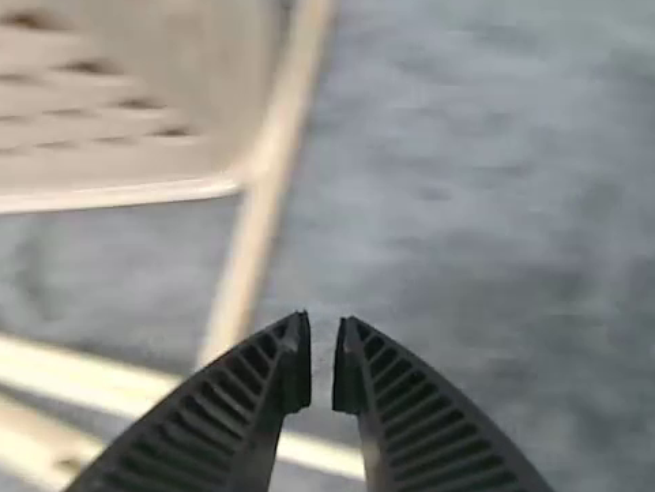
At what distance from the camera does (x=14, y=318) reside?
21.7cm

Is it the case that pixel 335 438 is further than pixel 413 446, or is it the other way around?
pixel 335 438

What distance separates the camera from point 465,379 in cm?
16.9

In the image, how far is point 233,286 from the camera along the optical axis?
19.5 centimetres

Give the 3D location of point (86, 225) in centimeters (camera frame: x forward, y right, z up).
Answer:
(22.0, -8.5, 0.7)

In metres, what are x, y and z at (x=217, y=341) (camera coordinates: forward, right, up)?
(0.192, -0.034, -0.029)

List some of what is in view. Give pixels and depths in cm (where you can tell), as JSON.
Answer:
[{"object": "basket", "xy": [57, 87]}, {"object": "single chopstick", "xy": [279, 156], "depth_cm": 20.1}]

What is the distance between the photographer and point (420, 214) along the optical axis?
18.6 centimetres

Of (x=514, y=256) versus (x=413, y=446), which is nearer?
(x=413, y=446)

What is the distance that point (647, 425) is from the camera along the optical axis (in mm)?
153

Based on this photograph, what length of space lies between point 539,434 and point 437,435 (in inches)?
3.01

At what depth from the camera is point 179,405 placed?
0.327 ft

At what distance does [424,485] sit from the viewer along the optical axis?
0.09 meters

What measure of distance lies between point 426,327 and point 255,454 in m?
0.09

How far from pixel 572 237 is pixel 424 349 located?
2.03 inches

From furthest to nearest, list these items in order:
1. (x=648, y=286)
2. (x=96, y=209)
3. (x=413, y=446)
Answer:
1. (x=96, y=209)
2. (x=648, y=286)
3. (x=413, y=446)

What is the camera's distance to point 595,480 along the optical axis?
0.15 m

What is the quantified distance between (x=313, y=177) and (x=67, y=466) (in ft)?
0.38
